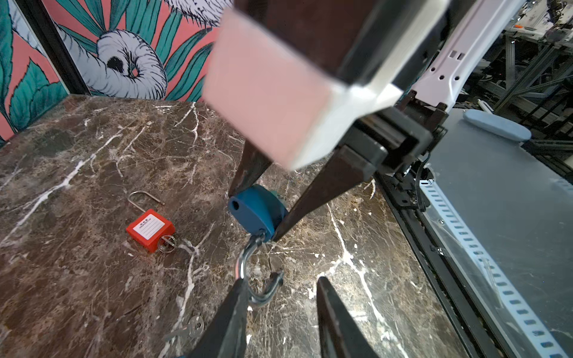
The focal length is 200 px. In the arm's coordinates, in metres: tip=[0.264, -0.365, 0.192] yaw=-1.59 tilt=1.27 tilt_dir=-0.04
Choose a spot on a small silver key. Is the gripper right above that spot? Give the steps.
Small silver key: at (192, 331)
Spot straight below the gripper: (278, 288)
Gap right in the image ≈ -0.083 m
Gap up in the image ≈ 0.014 m (measured in the arm's xy plane; from this camera angle, the point appears below the landing spot)
Image right, in the arm's axes = (cos(yaw), sin(yaw)) = (cos(-1.59), sin(-1.59)) = (-0.019, -1.000)
Image up, in the arm's axes = (-sin(yaw), cos(yaw)) = (1.000, -0.019)
Move = gap right × image right + gap up × image up = -0.083 × (-0.019, -1.000) + 0.014 × (1.000, -0.019) = (0.016, 0.083) m
Target = tip + move = (0.264, -0.365) + (0.016, 0.083) = (0.280, -0.282) m
Length of the move = √(0.016² + 0.083²) = 0.085 m
Lined up (within 0.02 m)? 0.085 ≥ 0.02, so no
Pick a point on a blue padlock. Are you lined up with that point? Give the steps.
Blue padlock: at (257, 209)
Spot straight below the gripper: (278, 288)
Gap right in the image ≈ -0.014 m
Gap up in the image ≈ 0.048 m
Image right, in the arm's axes = (cos(yaw), sin(yaw)) = (cos(-1.59), sin(-1.59)) = (-0.019, -1.000)
Image up, in the arm's axes = (-sin(yaw), cos(yaw)) = (1.000, -0.019)
Move = gap right × image right + gap up × image up = -0.014 × (-0.019, -1.000) + 0.048 × (1.000, -0.019) = (0.048, 0.013) m
Target = tip + move = (0.264, -0.365) + (0.048, 0.013) = (0.312, -0.352) m
Length of the move = √(0.048² + 0.013²) = 0.050 m
Lined up (within 0.02 m)? 0.050 ≥ 0.02, so no
